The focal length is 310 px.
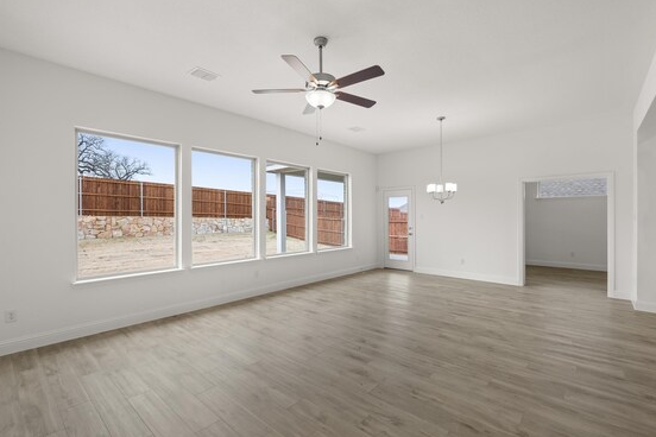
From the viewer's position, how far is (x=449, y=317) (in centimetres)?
424

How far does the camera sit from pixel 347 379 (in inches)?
104

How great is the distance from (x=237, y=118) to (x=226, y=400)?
425 cm

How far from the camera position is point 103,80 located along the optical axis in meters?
3.79

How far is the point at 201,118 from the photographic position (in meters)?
4.71

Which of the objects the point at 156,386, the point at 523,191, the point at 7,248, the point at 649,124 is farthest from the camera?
the point at 523,191

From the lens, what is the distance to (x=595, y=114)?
17.0 ft

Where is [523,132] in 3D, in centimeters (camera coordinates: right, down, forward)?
(387, -170, 620)

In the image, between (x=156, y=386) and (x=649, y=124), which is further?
(x=649, y=124)

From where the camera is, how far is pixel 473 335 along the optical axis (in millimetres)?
3603

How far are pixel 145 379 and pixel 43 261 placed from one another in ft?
6.28

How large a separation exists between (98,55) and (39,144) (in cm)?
116

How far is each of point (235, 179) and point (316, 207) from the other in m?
1.92

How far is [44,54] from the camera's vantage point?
3243 mm

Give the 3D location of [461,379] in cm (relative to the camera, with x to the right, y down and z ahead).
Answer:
(113, 136, 263)

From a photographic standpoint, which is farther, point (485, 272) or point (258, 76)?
point (485, 272)

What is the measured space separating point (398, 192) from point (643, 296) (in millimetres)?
4774

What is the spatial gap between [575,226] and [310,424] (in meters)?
8.98

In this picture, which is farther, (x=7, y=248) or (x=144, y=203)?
(x=144, y=203)

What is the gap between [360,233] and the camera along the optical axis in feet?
25.7

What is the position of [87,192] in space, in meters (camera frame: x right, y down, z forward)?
(-2.96, -0.31, 3.79)

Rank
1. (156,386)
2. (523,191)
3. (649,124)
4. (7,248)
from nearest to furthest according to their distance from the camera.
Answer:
1. (156,386)
2. (7,248)
3. (649,124)
4. (523,191)

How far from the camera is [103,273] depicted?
12.7ft
